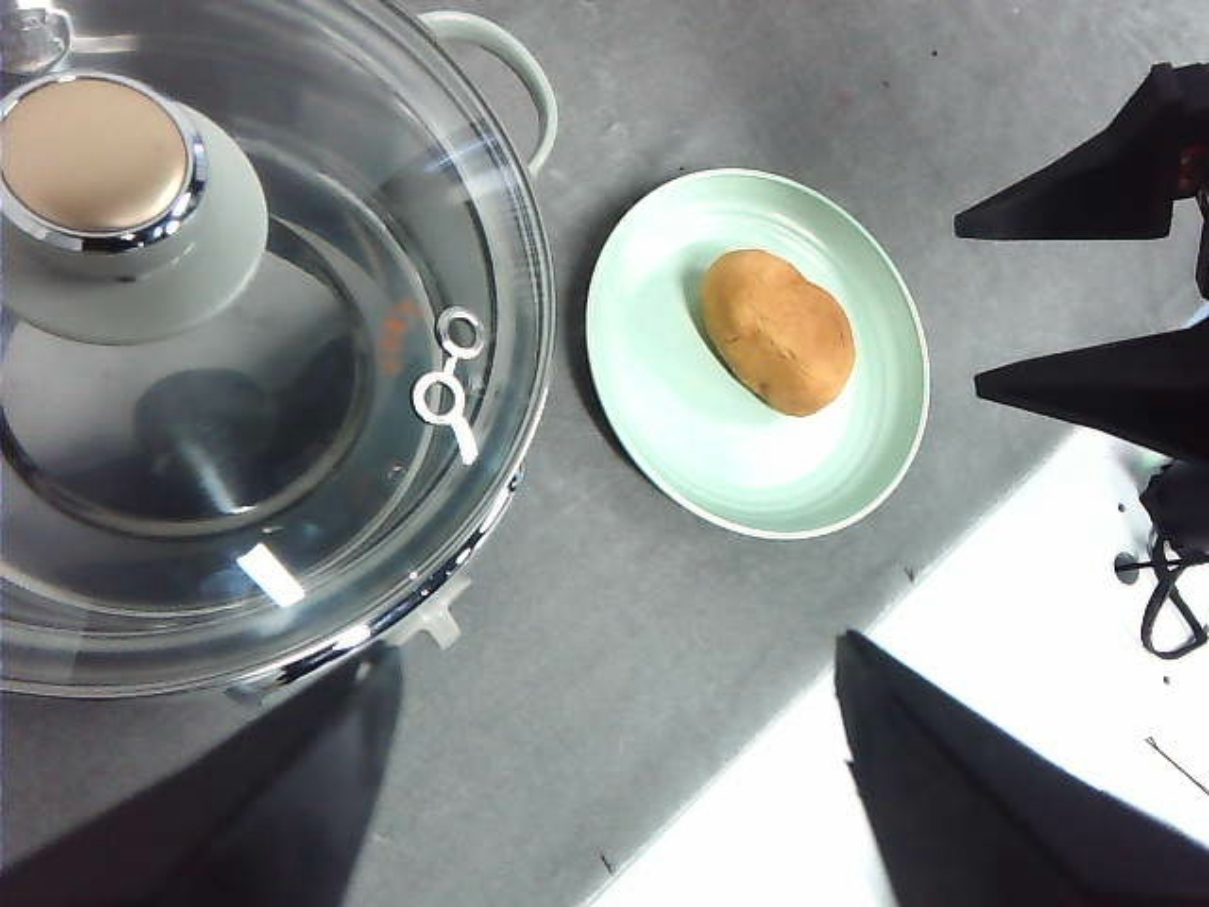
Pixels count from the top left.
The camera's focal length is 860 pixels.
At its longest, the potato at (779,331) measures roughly 9.5 cm.
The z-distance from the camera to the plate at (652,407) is 44.6 cm.
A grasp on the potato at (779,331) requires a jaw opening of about 6.3 cm.
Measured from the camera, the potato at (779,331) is 43.7 cm away.
